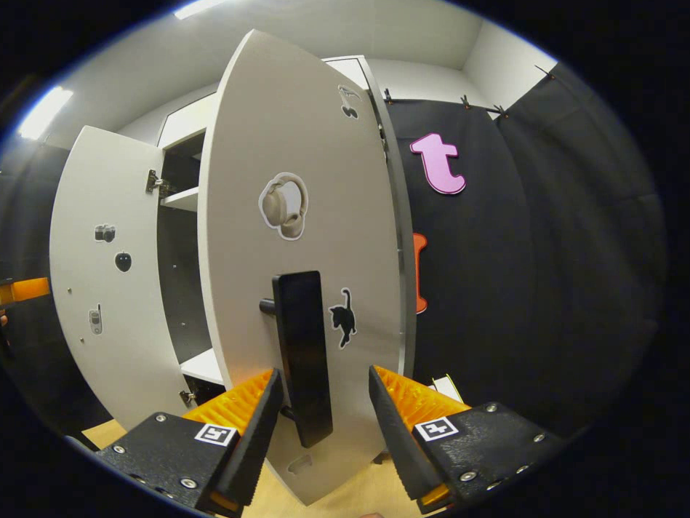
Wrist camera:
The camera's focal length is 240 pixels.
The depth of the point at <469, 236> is 702 millimeters.
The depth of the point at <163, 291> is 400 millimeters.
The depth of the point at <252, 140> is 128 millimeters.
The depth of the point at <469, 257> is 699 millimeters.
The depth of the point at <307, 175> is 168 millimeters.
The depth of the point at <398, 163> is 287 millimeters.
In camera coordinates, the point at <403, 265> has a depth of 285 millimeters.
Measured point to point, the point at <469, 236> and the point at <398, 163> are 544 millimeters apart.
